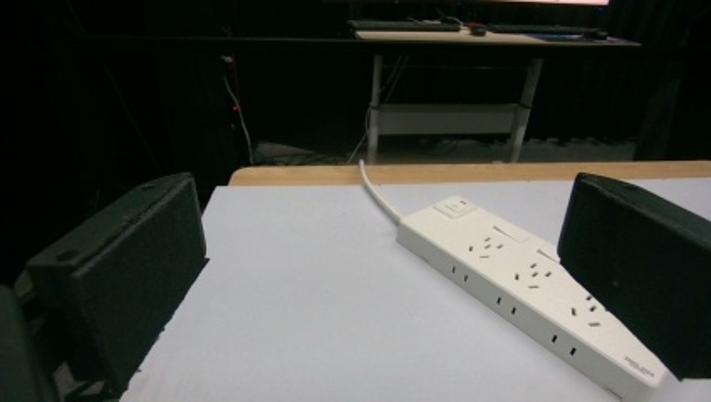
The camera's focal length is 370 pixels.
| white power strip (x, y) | 525,290 |
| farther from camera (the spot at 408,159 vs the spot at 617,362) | the spot at 408,159 |
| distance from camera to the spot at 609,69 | 6.9 ft |
